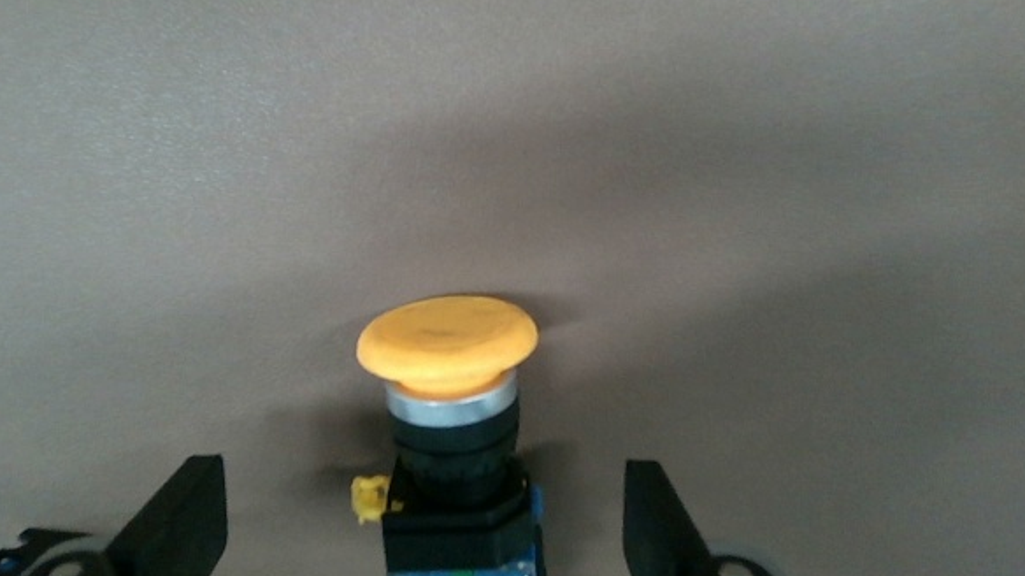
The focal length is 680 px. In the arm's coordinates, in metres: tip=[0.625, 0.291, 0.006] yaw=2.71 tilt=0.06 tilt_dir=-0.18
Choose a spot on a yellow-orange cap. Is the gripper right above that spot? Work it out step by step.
Yellow-orange cap: at (446, 346)
Where the gripper would land: (431, 474)
Gap right in the image ≈ 0.006 m
Gap up in the image ≈ 0.037 m
Image right, in the arm's axes = (cos(yaw), sin(yaw)) = (cos(2.71), sin(2.71)) = (-0.908, 0.418)
Image up, in the arm's axes = (-sin(yaw), cos(yaw)) = (-0.418, -0.908)
Move = gap right × image right + gap up × image up = 0.006 × (-0.908, 0.418) + 0.037 × (-0.418, -0.908) = (-0.021, -0.031) m
New position = tip + move = (0.625, 0.291) + (-0.021, -0.031) = (0.604, 0.260) m
Length of the move = √((-0.021)² + (-0.031)²) = 0.037 m
Lined up (within 0.02 m)? 0.037 ≥ 0.02, so no
